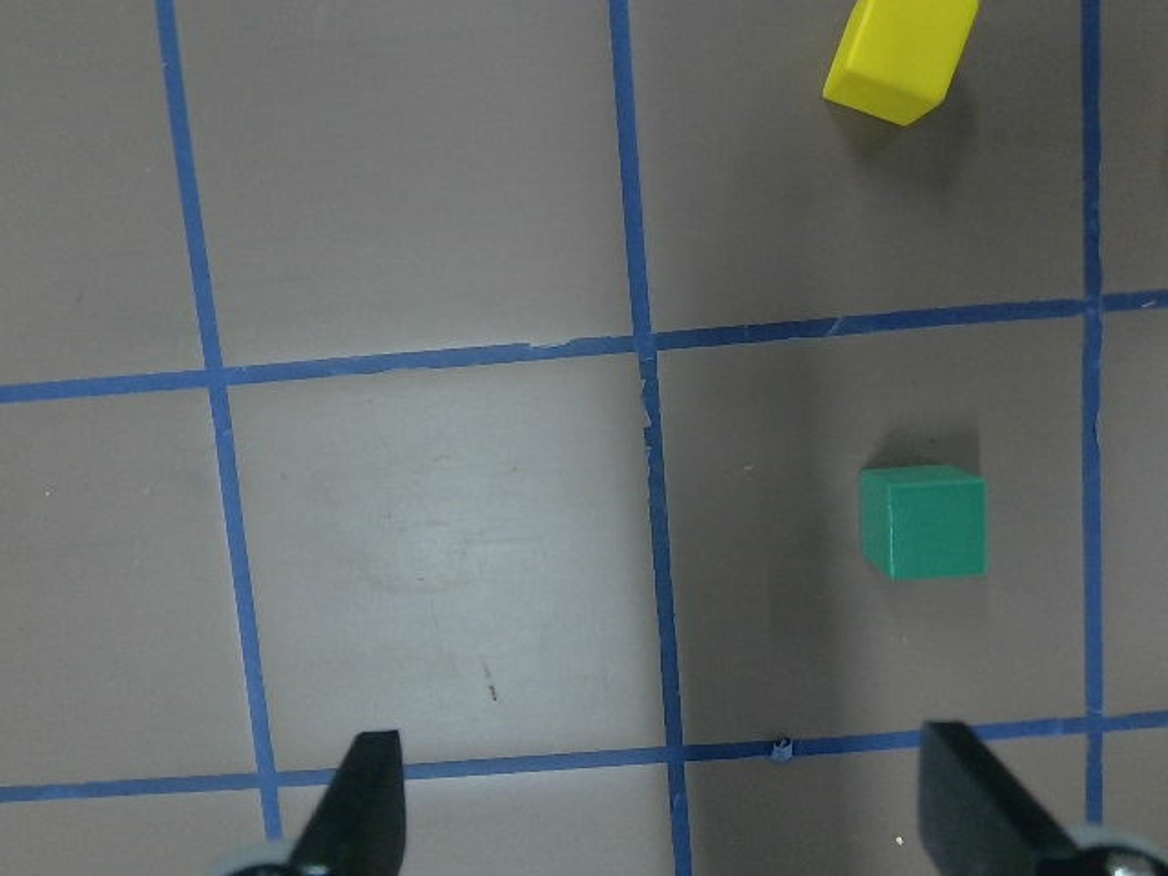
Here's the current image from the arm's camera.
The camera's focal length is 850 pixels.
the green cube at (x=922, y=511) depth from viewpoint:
41.8 cm
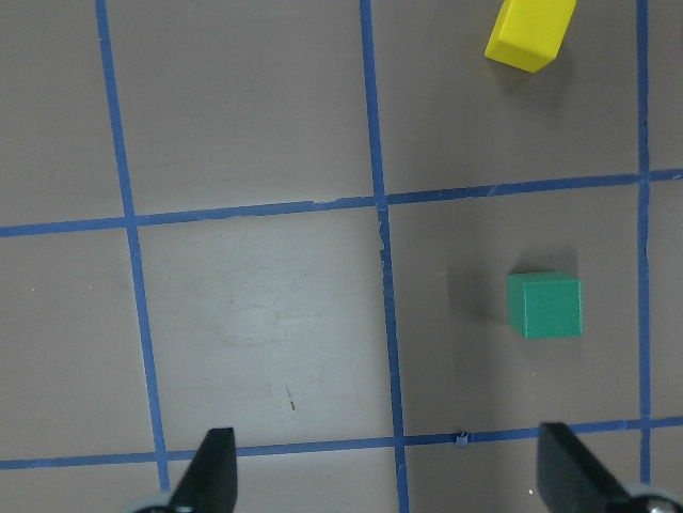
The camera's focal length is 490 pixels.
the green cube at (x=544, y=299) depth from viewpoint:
41.7 cm
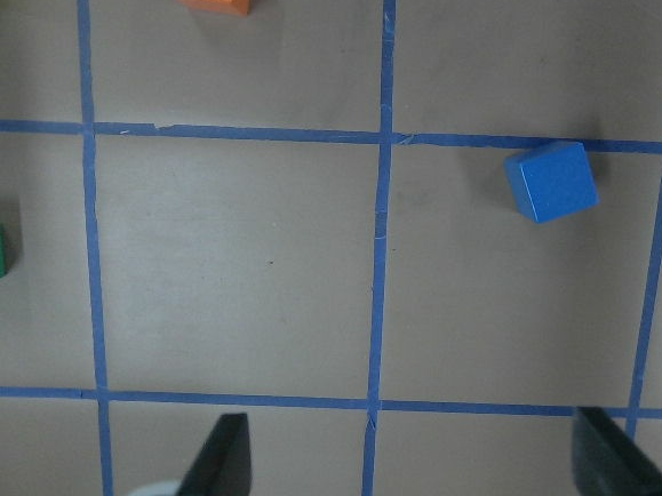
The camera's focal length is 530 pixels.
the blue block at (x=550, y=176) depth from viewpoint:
39.4 cm
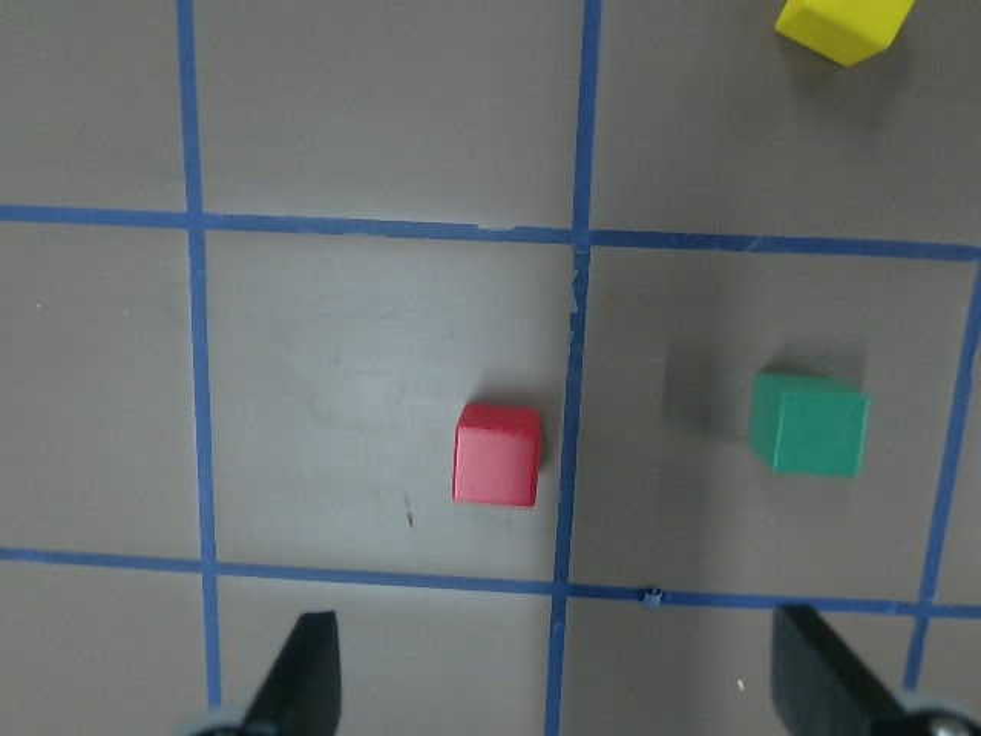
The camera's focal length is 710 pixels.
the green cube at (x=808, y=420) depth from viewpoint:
39.7 cm
